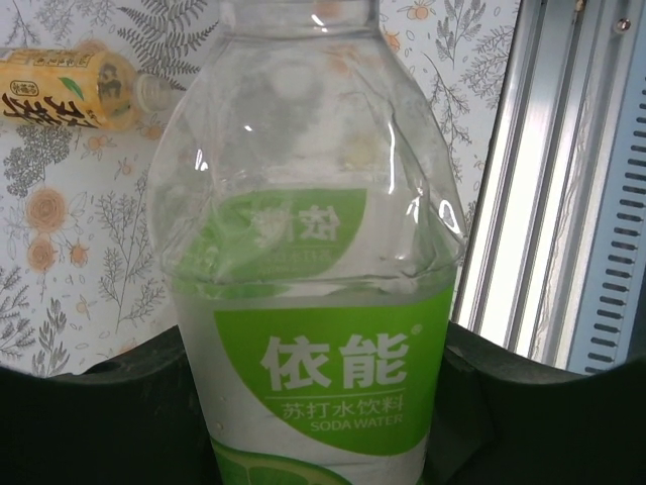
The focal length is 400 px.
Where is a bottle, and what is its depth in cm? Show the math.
Position in the image: (50, 88)
Edges: (84, 126), (86, 51)
Span in the image = sqrt((86 - 84)^2 + (126 - 51)^2) = 75 px
True span ≈ 5.9 cm
Distance = focal length * true span / span in the image = 400 * 5.9 / 75 = 31.5 cm
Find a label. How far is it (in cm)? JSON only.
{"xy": [346, 374], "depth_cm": 7.0}
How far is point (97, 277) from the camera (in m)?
0.359
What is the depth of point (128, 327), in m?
0.353
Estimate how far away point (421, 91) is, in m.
0.332
